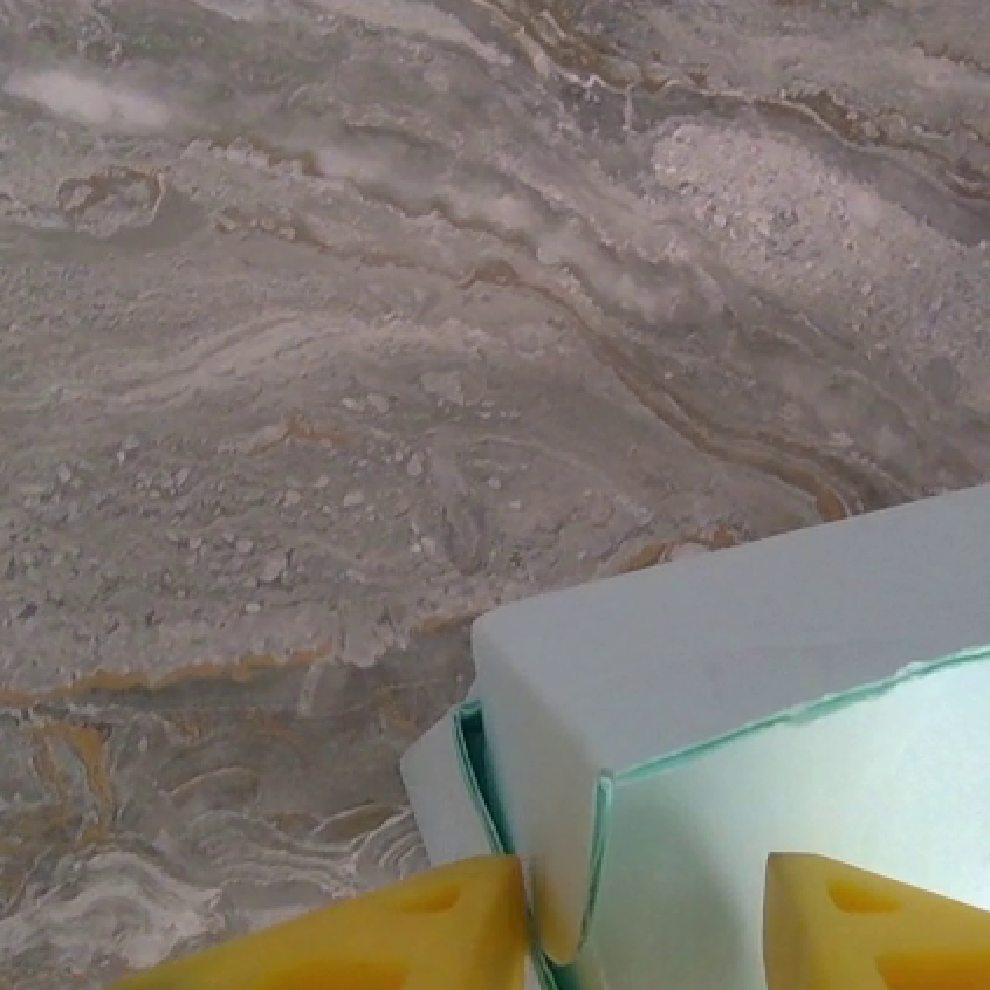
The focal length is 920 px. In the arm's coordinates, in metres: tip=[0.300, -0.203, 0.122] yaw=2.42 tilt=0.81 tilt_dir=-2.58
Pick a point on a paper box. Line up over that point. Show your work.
Paper box: pixel (979, 691)
Going straight down, the gripper lands at: (642, 908)
Gap right in the picture ≈ 0.035 m
Gap up in the picture ≈ 0.021 m
Picture right, in the arm's axes = (cos(yaw), sin(yaw)) = (cos(2.42), sin(2.42)) = (-0.751, 0.661)
Picture up, in the arm's axes = (-sin(yaw), cos(yaw)) = (-0.661, -0.751)
Move = gap right · picture right + gap up · picture up = 0.035 · (-0.751, 0.661) + 0.021 · (-0.661, -0.751) = (-0.040, 0.007) m
New position = tip + move = (0.300, -0.203) + (-0.040, 0.007) = (0.260, -0.196) m
Distance to move = √((-0.040)² + 0.007²) = 0.041 m
Lined up before the move (within 0.02 m)? 0.041 ≥ 0.02, so no
